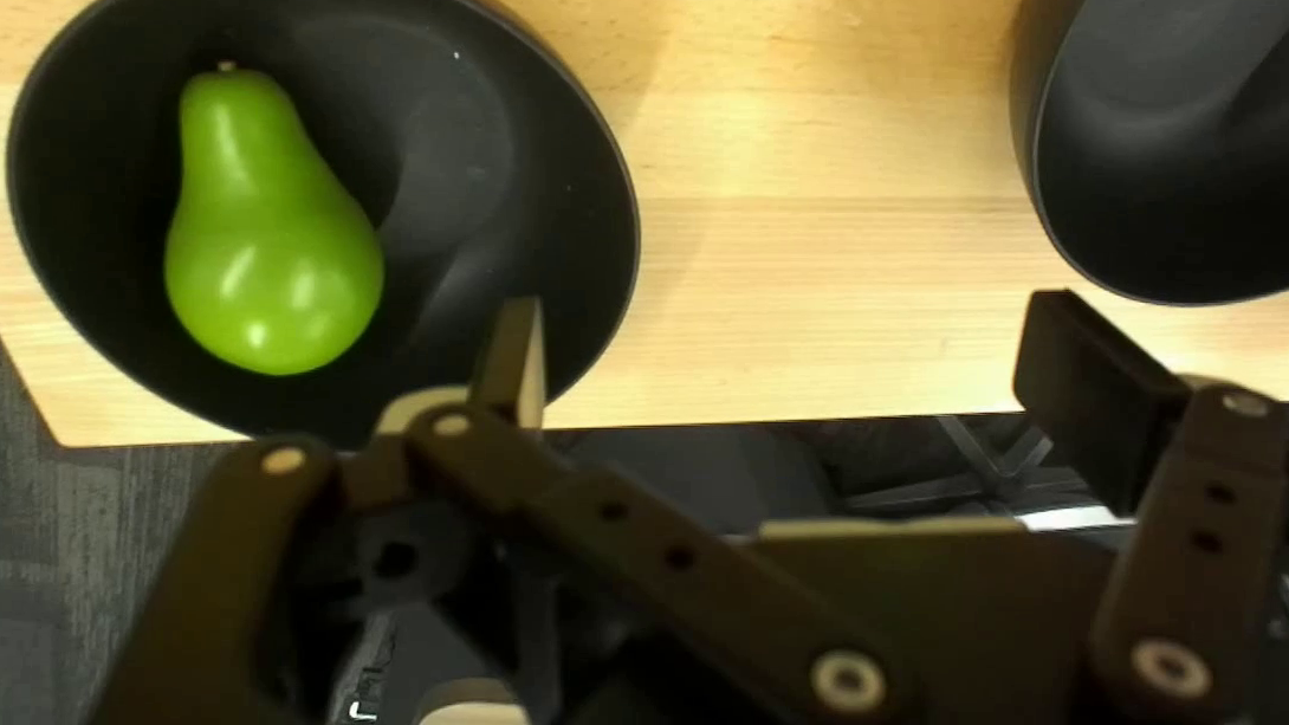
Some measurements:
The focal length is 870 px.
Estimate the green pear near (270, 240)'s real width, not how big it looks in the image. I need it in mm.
60mm.
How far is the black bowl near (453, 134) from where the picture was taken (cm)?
28.8cm.
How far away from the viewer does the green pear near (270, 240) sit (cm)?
26.1cm.
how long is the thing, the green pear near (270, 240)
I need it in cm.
8.5cm.
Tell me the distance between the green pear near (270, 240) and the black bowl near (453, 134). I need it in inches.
2.6in.
